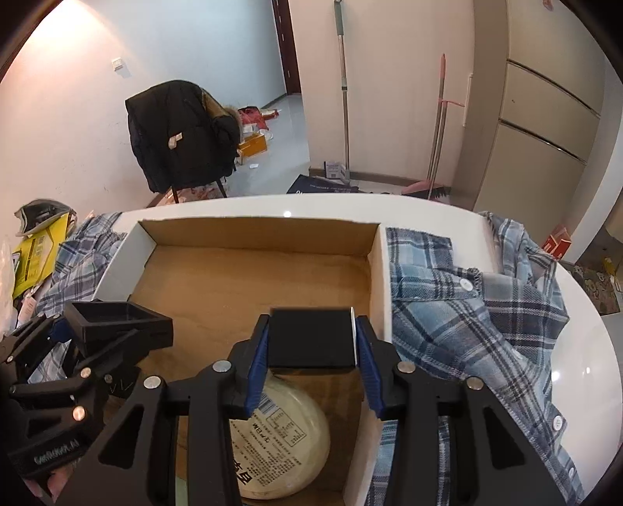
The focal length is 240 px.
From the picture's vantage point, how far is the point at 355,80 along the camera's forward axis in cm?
98.5

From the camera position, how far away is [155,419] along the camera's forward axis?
0.048 meters

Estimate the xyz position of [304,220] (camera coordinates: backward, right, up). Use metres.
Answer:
(-0.172, -0.004, 0.028)

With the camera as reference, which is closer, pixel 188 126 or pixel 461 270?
pixel 461 270

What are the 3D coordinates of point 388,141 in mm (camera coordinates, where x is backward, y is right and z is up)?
(-1216, 452, 686)

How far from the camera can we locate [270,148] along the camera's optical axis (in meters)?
2.017

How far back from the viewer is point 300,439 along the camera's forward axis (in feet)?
0.276

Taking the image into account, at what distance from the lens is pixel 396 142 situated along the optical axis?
1.199 m

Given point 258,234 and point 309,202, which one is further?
point 309,202

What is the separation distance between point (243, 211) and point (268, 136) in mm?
2191

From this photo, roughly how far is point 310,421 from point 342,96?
4.575 feet

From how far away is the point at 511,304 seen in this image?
0.134 metres

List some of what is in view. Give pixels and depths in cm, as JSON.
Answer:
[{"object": "round cream tub", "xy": [280, 436], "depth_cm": 8.6}, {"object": "flat black block", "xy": [312, 337], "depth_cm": 10.4}]

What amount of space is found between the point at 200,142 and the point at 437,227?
4.040ft

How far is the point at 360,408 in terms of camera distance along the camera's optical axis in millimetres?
126

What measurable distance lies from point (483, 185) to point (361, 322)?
1.027 meters

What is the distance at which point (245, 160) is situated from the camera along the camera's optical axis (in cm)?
191.9

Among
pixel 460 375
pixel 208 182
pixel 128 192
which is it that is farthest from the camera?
pixel 128 192
